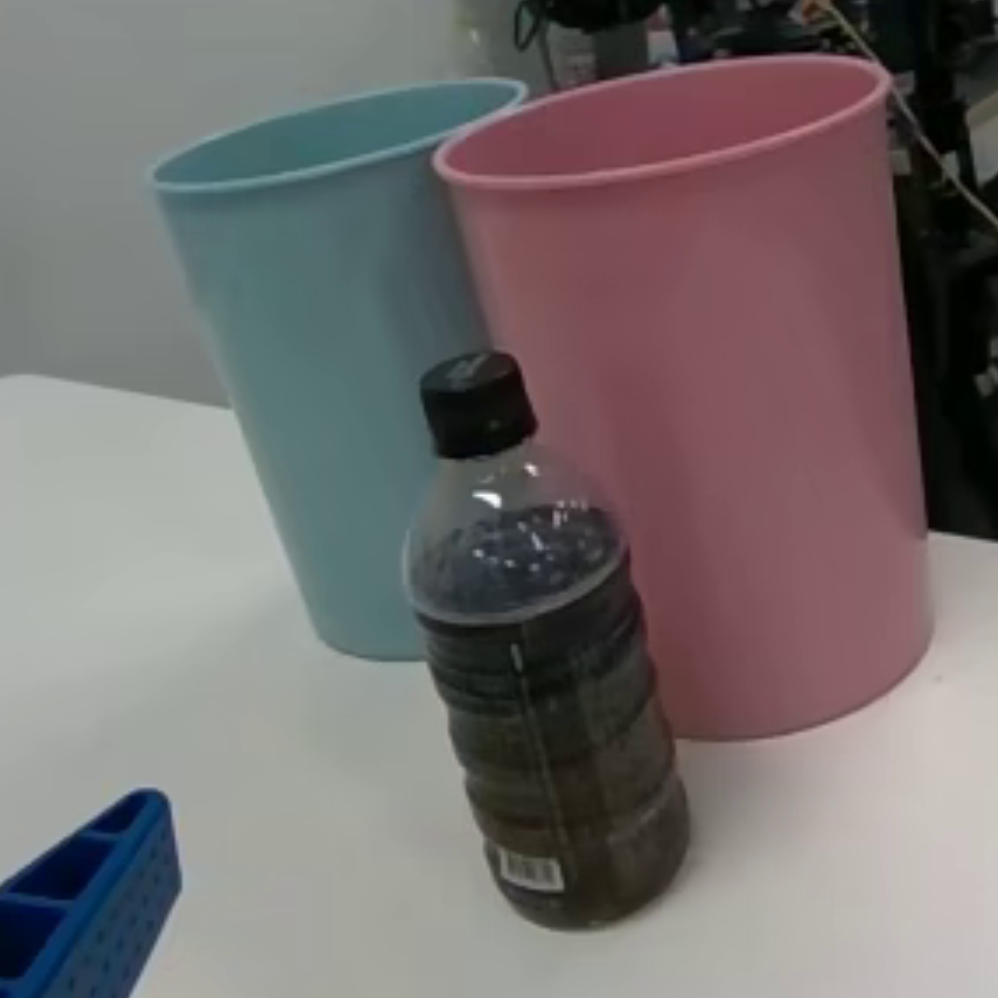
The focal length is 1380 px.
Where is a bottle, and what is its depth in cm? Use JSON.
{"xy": [530, 614], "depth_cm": 39.3}
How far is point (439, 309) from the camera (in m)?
0.545
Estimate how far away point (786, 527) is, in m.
0.479
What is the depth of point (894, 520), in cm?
51.0
